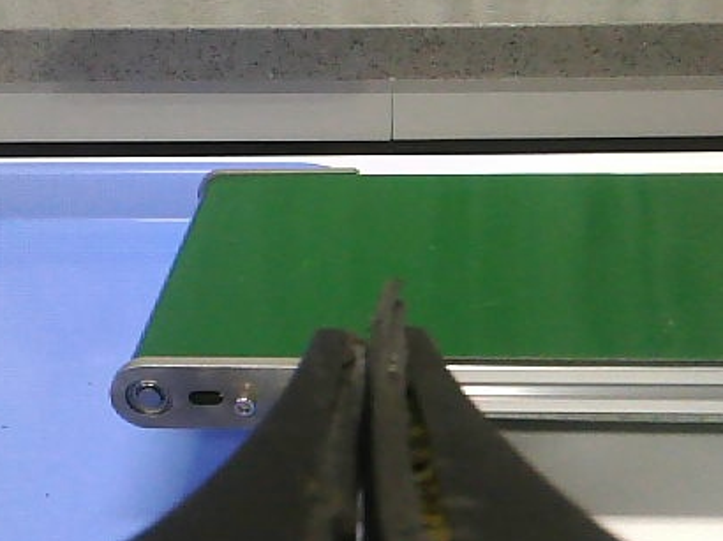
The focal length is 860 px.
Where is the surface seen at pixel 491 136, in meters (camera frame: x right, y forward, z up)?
(0.094, 0.621, 0.097)

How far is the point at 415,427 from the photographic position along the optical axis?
93mm

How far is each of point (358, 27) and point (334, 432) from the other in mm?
510

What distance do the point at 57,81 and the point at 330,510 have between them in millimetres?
579

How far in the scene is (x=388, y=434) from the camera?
9.5 centimetres

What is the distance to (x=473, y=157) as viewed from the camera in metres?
0.62

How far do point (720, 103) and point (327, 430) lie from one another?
586 mm

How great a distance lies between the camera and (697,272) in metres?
0.35

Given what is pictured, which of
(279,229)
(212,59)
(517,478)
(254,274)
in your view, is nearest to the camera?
(517,478)

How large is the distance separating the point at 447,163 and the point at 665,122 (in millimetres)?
160

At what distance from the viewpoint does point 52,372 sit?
0.41 meters

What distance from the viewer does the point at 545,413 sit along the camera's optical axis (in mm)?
305

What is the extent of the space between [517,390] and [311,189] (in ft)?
0.53

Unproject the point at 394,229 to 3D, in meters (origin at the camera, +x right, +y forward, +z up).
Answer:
(0.015, 0.387, 0.018)

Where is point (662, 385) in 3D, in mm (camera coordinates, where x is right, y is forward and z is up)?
(103, 301, -39)

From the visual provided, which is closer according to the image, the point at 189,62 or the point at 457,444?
the point at 457,444

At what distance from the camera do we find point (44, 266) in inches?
19.21

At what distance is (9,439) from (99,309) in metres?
0.10

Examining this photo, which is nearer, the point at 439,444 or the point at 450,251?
the point at 439,444

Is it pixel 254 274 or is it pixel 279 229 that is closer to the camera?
pixel 254 274

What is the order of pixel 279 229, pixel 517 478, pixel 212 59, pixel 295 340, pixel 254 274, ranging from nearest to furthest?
pixel 517 478 < pixel 295 340 < pixel 254 274 < pixel 279 229 < pixel 212 59

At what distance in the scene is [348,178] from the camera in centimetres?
42.9

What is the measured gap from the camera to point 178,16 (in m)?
0.59
